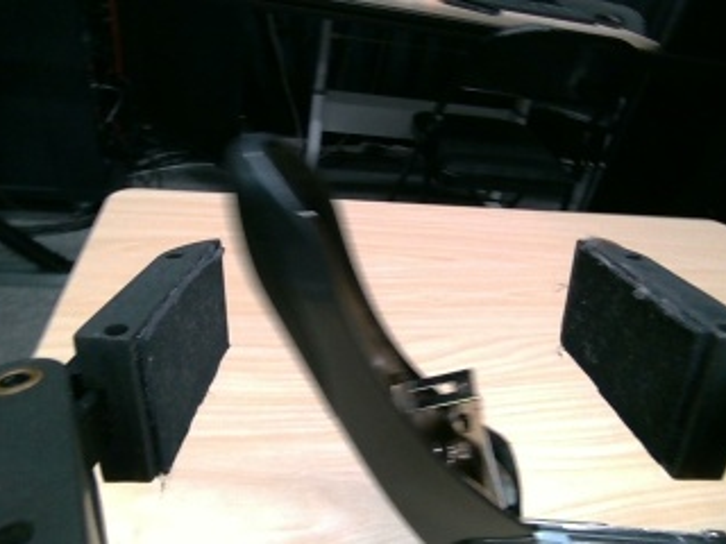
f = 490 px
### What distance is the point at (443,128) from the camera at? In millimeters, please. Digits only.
1416

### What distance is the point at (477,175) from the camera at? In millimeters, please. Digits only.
1280

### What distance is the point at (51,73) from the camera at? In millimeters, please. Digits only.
1284

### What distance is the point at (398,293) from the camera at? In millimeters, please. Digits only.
443

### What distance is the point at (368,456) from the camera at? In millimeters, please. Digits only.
165

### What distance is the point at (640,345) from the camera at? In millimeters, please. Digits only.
87

